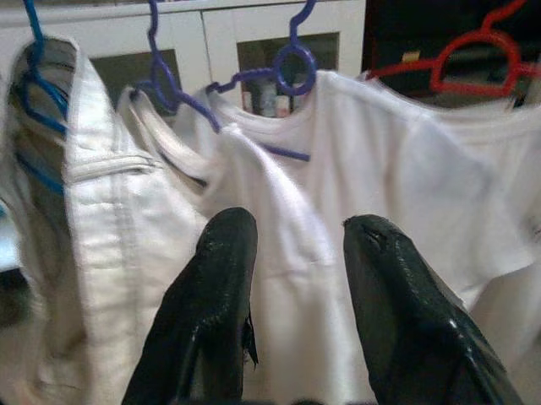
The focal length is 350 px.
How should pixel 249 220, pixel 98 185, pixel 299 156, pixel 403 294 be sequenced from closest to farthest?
pixel 403 294, pixel 249 220, pixel 98 185, pixel 299 156

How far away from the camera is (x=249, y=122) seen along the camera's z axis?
0.345 metres

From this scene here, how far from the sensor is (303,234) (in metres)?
0.207

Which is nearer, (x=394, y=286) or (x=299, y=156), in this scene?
(x=394, y=286)

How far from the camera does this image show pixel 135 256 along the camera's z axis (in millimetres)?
208

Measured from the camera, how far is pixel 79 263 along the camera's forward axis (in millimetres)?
194

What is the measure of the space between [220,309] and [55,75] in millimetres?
264

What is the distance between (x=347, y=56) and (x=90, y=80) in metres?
0.688

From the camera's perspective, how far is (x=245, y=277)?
2.88 inches

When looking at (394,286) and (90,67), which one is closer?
(394,286)

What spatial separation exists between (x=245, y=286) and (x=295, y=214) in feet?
0.452

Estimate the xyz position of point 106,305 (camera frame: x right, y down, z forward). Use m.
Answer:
(-0.097, 0.060, 0.203)

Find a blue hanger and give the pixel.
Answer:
(34, 76)

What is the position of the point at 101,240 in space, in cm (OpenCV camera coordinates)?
(-9.8, 2.1, 19.9)

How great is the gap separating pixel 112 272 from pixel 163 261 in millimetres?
29

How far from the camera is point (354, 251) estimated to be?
87 mm

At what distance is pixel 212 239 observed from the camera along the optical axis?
3.08 inches

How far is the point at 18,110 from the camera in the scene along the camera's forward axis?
0.255 meters
